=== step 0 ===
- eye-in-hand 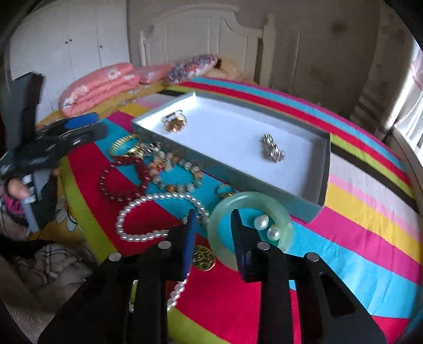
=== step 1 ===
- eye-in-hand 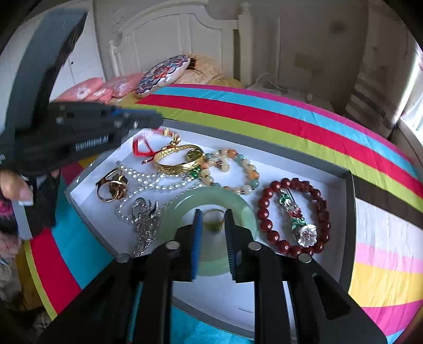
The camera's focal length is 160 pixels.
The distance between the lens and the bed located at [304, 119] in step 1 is 10.4 in.
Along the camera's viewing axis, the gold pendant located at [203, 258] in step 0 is 5.0 in out.
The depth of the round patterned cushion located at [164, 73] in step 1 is 26.7 in.
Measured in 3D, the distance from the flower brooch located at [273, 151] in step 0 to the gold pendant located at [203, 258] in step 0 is 6.3 in.
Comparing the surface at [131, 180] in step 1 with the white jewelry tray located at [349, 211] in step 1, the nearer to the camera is the white jewelry tray located at [349, 211] in step 1.
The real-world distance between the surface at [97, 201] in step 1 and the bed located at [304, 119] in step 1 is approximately 14.0 in.
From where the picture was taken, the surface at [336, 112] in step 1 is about 29.2 in away.
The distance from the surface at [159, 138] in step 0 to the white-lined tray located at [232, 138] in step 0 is 4.3 in.
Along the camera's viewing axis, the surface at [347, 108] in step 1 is 20.8 in out.
